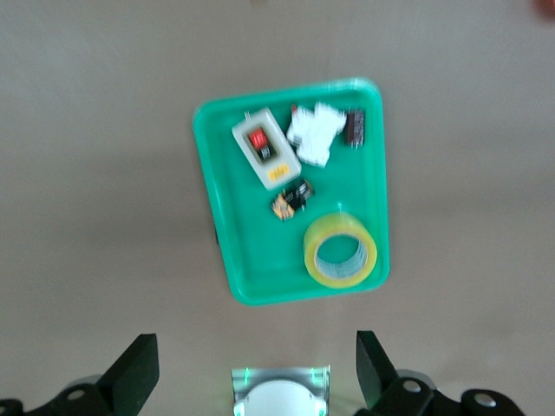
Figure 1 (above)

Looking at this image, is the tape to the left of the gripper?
No
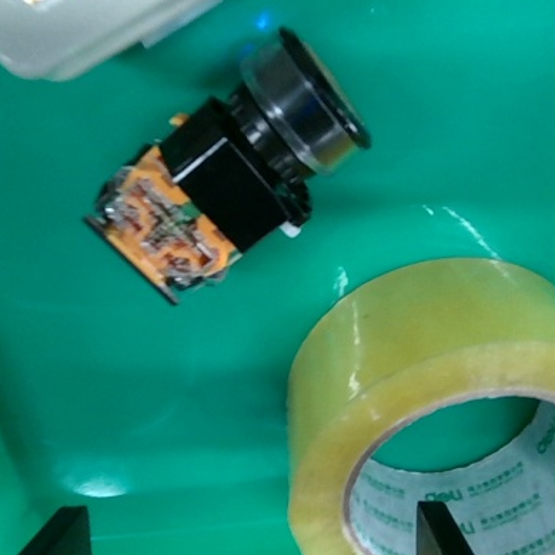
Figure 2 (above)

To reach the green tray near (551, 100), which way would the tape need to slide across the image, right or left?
Right
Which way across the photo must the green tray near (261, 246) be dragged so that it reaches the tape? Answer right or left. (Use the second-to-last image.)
Right
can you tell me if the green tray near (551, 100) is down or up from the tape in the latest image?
Up
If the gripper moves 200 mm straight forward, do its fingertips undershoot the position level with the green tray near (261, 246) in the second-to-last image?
Yes
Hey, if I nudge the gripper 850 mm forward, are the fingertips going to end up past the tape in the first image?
Yes
